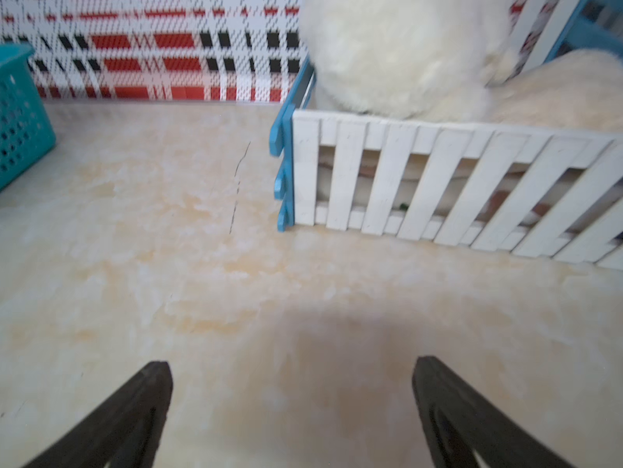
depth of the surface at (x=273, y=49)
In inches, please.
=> 15.8 in
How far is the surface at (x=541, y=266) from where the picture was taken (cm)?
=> 24.0 cm
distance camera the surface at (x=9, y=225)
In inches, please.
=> 10.2 in
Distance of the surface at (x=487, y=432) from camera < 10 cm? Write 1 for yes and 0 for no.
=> 1
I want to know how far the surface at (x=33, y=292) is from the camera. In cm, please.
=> 21.0 cm
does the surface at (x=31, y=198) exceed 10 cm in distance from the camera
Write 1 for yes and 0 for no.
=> 1
